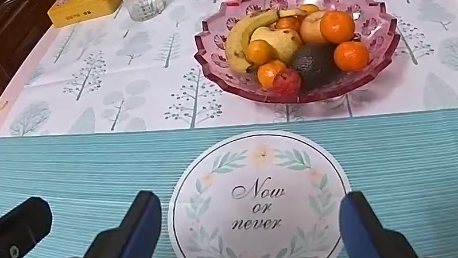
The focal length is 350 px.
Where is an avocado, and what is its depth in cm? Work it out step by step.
Position in the image: (313, 61)
Edge pixels: (294, 69), (333, 62)
Span in pixels = √((333 - 294)² + (69 - 62)²) = 40 px
Physical span ≈ 5.2 cm
Distance = focal length × physical span / span in pixels = 350 × 5.2 / 40 = 45.5 cm
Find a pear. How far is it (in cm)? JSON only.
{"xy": [284, 40], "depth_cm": 46.4}
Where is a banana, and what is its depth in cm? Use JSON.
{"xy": [240, 35], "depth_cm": 48.6}
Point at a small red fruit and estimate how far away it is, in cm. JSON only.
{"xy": [288, 81], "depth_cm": 41.6}
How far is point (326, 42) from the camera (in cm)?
46.5
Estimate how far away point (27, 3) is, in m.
1.488
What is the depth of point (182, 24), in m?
0.646
